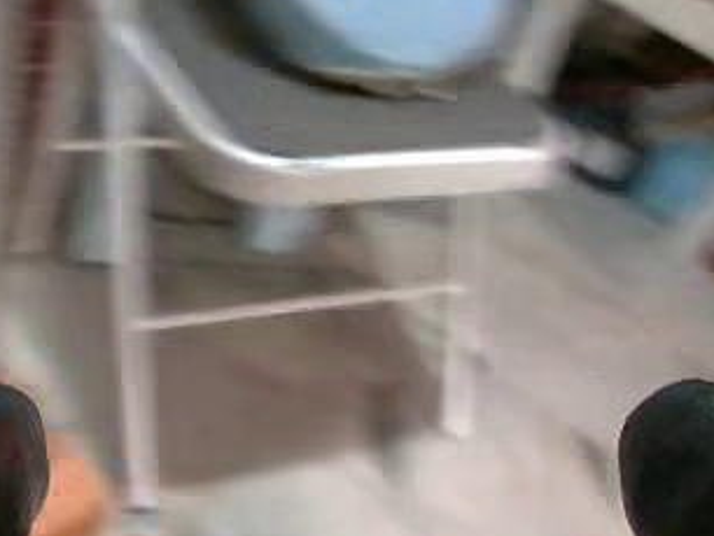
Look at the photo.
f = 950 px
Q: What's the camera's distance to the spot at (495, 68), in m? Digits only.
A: 1.021
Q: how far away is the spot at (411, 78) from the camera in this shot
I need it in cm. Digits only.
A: 90.5
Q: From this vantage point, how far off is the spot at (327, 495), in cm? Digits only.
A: 104.5
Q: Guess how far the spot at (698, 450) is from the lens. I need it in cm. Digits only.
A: 8.9
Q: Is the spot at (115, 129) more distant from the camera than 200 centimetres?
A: No.
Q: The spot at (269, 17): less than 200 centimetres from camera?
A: Yes.
